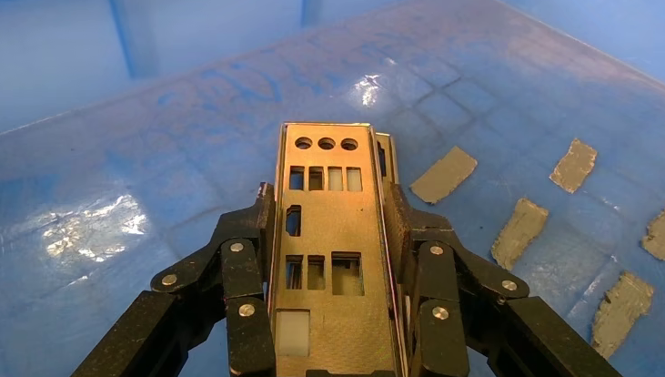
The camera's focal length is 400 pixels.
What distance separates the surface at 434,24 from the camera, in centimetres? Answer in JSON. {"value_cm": 32.2}
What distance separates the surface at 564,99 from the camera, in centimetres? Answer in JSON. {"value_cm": 27.4}
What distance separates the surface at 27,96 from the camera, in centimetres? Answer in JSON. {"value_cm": 18.6}
